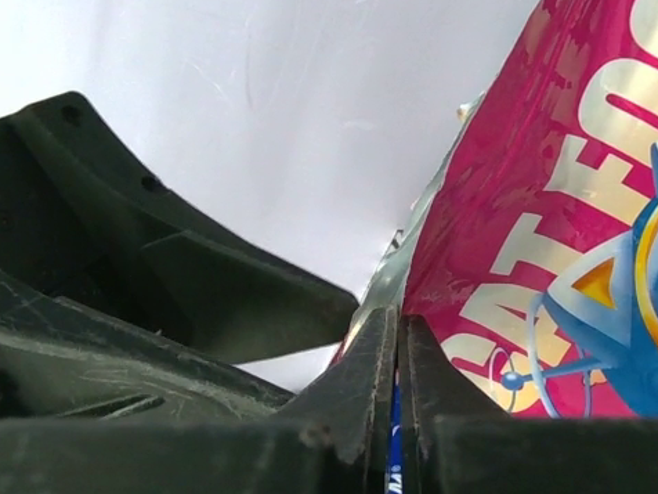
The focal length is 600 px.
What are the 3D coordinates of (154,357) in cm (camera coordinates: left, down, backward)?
(4.0, 2.6, -14.7)

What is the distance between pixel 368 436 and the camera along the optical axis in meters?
0.073

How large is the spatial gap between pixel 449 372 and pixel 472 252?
0.180 feet

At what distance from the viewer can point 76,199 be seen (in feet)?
0.623

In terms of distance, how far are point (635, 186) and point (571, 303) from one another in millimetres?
36

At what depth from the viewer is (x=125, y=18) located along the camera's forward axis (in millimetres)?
471

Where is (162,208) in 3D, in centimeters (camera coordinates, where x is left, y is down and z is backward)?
(5.0, -1.2, -19.0)

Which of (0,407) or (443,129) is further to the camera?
(443,129)

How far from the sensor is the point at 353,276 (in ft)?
2.372

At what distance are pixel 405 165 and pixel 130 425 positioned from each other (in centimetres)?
61.1

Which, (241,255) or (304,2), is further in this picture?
(304,2)

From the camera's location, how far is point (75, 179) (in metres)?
0.188

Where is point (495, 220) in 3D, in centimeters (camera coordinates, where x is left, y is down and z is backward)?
(-4.1, -0.7, -14.4)

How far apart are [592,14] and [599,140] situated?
2.8cm

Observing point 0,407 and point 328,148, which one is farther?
point 328,148

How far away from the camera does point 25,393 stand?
6.42 inches

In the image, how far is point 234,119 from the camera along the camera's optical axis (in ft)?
1.798

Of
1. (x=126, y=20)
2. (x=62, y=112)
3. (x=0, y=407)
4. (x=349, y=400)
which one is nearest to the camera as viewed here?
(x=349, y=400)

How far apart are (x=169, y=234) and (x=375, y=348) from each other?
92mm

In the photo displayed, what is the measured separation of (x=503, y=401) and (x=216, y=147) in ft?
1.452

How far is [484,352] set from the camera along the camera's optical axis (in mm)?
163

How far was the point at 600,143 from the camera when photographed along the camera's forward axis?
131 mm

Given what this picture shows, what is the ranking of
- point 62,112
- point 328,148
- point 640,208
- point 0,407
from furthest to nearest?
point 328,148 > point 62,112 > point 0,407 > point 640,208
